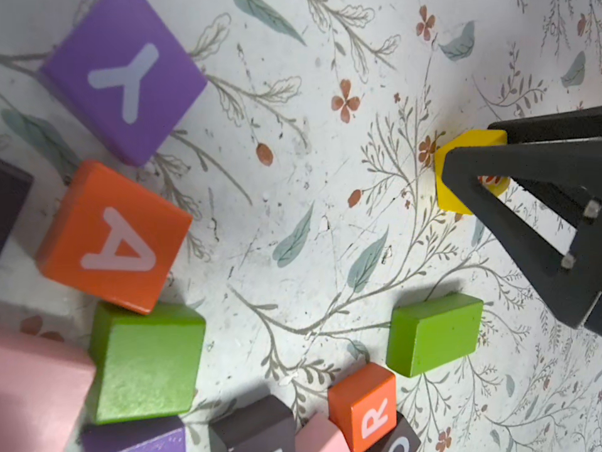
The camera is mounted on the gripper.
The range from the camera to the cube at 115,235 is 0.104 m.
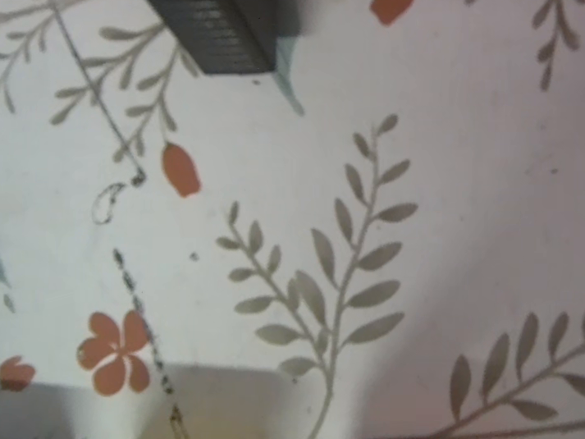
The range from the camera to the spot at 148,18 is 0.112 m.
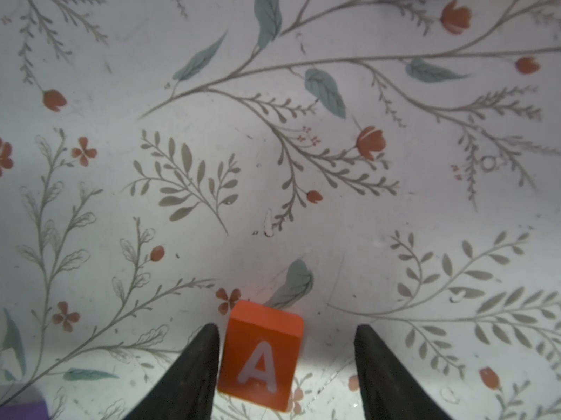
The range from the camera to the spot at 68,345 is 0.121 m.
